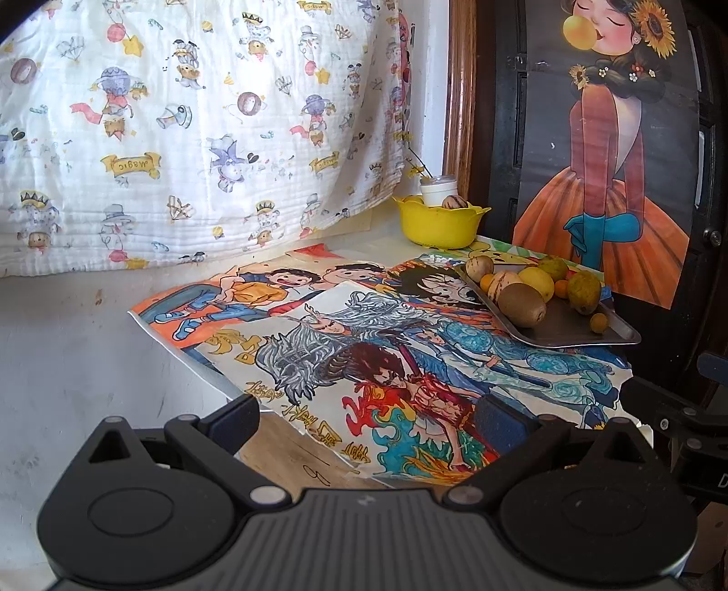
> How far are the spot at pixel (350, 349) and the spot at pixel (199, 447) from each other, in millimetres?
Around 220 millimetres
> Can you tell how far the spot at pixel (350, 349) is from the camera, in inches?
Around 11.5 inches
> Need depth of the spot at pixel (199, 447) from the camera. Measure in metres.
Around 0.073 metres
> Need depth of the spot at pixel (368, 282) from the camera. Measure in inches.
Around 18.5 inches
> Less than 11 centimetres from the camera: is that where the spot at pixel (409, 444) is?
No
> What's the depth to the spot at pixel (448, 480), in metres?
Around 0.175 metres
